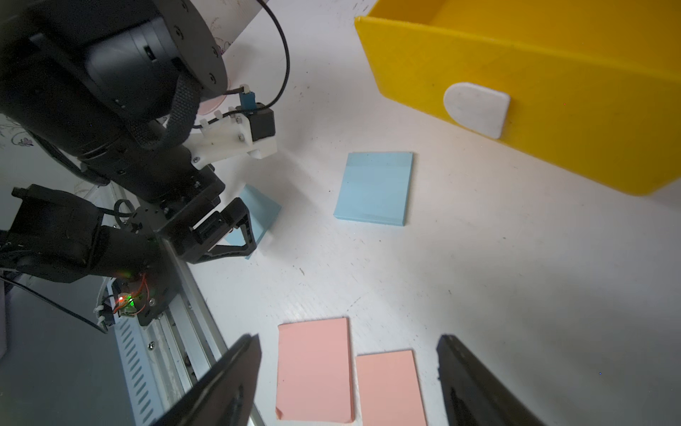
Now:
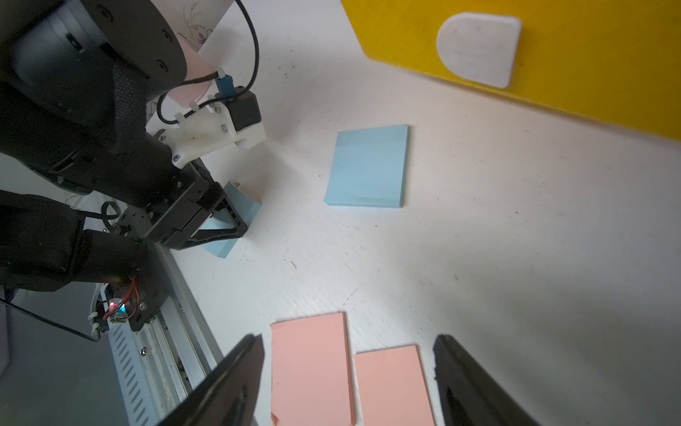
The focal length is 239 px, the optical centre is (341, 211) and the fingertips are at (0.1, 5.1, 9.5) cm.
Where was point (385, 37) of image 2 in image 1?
[398, 80]
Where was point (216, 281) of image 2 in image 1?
[226, 283]
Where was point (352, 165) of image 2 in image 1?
[361, 184]
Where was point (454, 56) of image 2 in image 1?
[457, 110]
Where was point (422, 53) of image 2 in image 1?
[430, 101]
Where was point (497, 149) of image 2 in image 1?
[489, 181]
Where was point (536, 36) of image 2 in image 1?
[521, 105]
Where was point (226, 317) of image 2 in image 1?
[234, 317]
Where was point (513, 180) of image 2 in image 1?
[502, 209]
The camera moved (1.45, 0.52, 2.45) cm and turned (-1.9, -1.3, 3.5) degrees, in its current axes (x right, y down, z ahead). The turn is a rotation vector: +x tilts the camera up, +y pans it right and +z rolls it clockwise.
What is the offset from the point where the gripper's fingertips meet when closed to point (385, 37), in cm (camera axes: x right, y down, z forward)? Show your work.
Same point in image 1: (398, 80)
Lens distortion: small
Without the rotation = (398, 80) rotated by (1.9, 1.3, -3.5) degrees = (396, 65)
Parallax in y = 65 - 37 = 28 px
Pixels from centre = 65 - 211 = -146 px
Depth = (focal length · move down - pixels from centre · move ahead) / parallax = (239 · 0.52 - (-146) · 2.45) / 28 = (124.28 - (-357.7)) / 28 = 481.98 / 28 = 17.2 cm
Right of the camera ≈ 3.2 cm
Down from the camera ≈ -11.7 cm
Offset = (right, down, depth) - fingertips = (3.2, -11.7, 17.2) - (0.1, 5.1, 9.5) = (3.1, -16.8, 7.7) cm
Would closing now pinch that exact spot? no
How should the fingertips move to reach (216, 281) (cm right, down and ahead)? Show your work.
Same point in image 1: (226, 283)
Lens distortion: small
Without the rotation = (226, 283) rotated by (1.9, 1.3, -3.5) degrees = (238, 280)
Parallax in x = 238 - 216 = 22 px
Pixels from centre = 238 - 341 = -103 px
Depth = (focal length · move right - pixels from centre · move ahead) / parallax = (239 · 1.45 - (-103) · 2.45) / 22 = (346.55 - (-252.35)) / 22 = 598.9 / 22 = 27.2 cm
Right of the camera ≈ -14.3 cm
Down from the camera ≈ 7.4 cm
Offset = (right, down, depth) - fingertips = (-14.3, 7.4, 27.2) - (0.1, 5.1, 9.5) = (-14.4, 2.3, 17.7) cm
Would closing now pinch that exact spot? no
